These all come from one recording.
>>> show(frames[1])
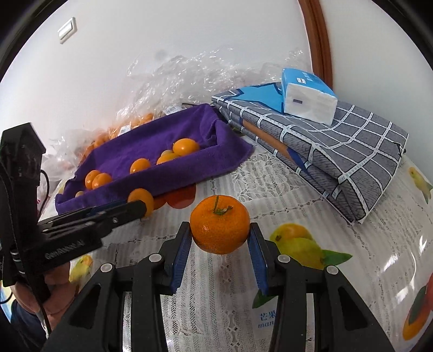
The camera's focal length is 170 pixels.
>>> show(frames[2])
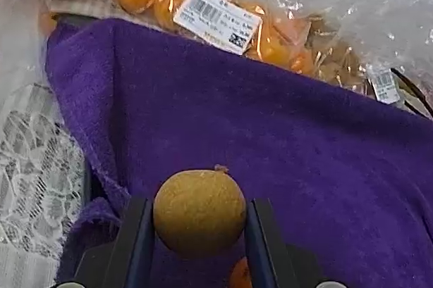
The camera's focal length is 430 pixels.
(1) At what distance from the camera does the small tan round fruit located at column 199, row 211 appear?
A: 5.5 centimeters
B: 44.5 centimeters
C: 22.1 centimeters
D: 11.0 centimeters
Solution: D
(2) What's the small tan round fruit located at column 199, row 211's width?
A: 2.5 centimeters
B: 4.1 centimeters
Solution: A
